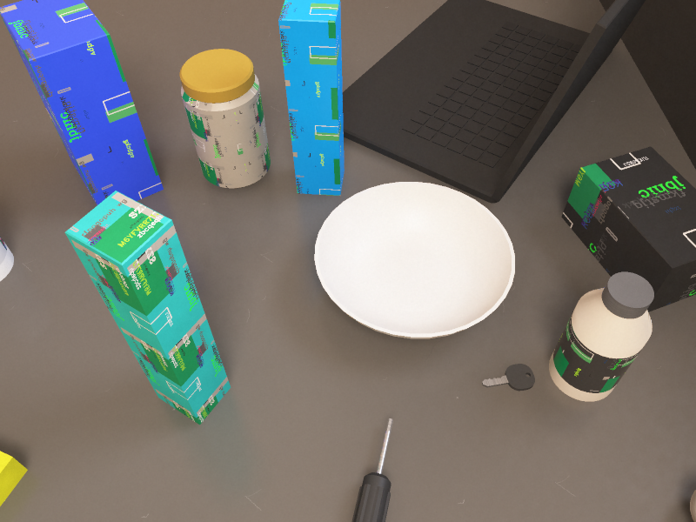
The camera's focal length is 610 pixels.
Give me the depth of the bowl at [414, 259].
Somewhere near 57.1 centimeters.

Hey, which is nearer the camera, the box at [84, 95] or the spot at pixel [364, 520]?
It's the spot at pixel [364, 520].

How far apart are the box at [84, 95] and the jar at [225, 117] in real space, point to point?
Estimated: 11.9 centimeters.

